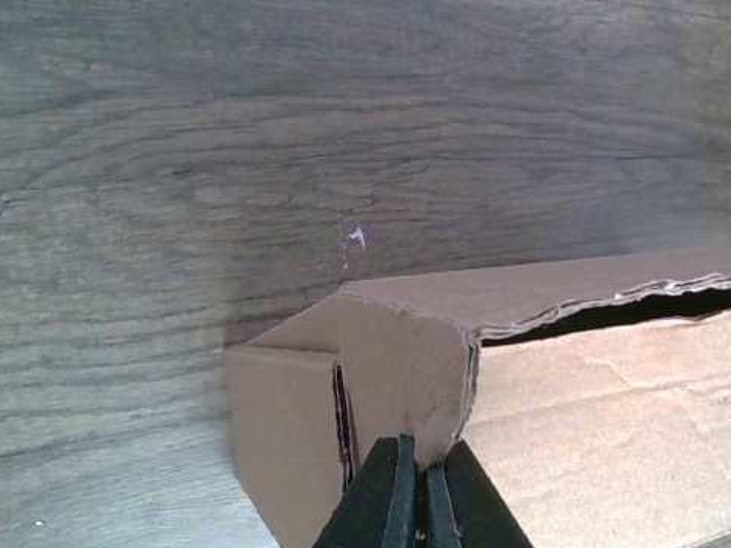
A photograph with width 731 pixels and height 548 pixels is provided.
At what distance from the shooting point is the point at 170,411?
0.285 m

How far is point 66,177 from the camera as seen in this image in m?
0.280

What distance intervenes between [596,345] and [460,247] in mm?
193

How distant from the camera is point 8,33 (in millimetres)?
278

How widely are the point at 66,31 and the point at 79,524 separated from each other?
22.0 centimetres

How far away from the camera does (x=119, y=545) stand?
10.73 inches

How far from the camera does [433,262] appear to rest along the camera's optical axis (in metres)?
0.335

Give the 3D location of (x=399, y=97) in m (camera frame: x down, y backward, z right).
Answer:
(-0.100, -0.339, 0.020)

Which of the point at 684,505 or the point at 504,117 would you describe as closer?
the point at 684,505

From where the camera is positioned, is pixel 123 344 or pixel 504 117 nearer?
pixel 123 344

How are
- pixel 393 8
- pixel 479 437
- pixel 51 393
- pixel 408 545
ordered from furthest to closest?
pixel 393 8
pixel 51 393
pixel 479 437
pixel 408 545

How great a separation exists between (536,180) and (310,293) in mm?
158

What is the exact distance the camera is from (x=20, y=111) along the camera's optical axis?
0.907 ft

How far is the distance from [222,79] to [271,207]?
6.9cm

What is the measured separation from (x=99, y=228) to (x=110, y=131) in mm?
46

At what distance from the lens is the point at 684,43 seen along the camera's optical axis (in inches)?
16.55

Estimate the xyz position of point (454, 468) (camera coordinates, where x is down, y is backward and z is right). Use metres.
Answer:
(0.025, -0.078, 0.012)

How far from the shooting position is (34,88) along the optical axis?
10.99 inches

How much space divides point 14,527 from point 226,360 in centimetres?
10.5

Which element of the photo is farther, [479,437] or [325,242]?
[325,242]

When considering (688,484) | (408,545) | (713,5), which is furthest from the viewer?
(713,5)

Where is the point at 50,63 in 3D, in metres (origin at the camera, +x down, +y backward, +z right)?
(-0.096, -0.282, -0.143)

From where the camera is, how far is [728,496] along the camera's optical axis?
0.162 meters
